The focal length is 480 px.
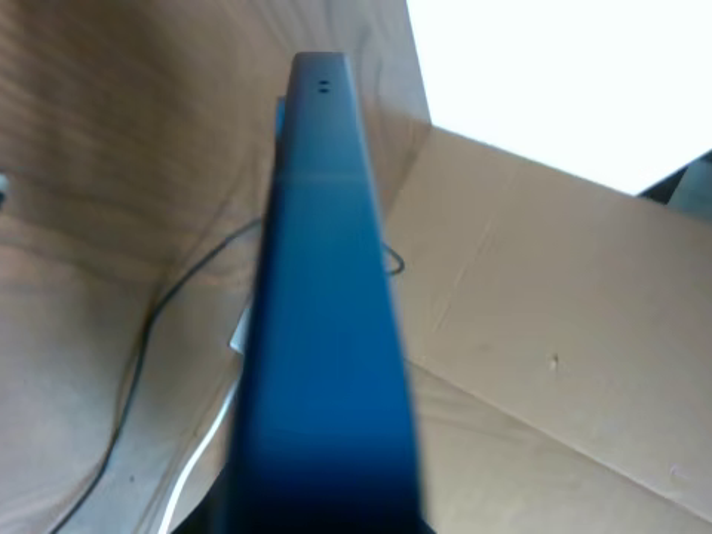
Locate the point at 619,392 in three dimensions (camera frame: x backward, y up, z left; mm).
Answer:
(-785, -195, -407)

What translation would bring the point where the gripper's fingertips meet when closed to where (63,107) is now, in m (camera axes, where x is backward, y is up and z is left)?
(-0.109, 0.105, 0.121)

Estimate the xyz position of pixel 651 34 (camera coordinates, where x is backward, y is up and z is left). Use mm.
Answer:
(-439, 202, -255)

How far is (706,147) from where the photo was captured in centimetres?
59.6

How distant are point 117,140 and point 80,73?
0.042m

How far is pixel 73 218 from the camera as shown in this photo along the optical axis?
0.775 feet

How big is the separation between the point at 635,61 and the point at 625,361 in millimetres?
480

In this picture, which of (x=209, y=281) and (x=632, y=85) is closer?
(x=209, y=281)

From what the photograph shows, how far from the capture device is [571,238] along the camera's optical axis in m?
0.822

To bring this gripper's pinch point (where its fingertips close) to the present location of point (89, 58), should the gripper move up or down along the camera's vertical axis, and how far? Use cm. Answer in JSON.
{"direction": "up", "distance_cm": 12.8}

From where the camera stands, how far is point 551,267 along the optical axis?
824 millimetres

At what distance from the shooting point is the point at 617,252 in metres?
0.803

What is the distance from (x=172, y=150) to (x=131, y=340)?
0.141m

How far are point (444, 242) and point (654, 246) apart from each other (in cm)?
32.0

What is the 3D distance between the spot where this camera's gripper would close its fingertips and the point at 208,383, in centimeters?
43.0

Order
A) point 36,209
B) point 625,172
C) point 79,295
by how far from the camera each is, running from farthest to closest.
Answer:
point 625,172, point 79,295, point 36,209

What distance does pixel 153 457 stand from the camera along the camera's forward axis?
446mm

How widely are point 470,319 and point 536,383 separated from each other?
0.470ft

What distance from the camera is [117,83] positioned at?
0.741 feet

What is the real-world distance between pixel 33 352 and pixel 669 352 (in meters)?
0.842

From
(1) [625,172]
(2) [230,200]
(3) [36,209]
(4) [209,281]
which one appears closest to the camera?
(3) [36,209]

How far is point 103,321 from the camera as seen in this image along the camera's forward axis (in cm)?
29.2

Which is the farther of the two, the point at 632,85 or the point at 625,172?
the point at 625,172

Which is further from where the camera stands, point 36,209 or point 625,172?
point 625,172

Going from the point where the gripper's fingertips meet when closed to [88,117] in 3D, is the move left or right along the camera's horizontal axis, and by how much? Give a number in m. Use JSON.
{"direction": "left", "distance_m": 0.118}

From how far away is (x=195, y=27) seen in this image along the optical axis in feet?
0.843

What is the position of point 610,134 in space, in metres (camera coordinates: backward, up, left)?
(-0.654, 0.173, -0.328)
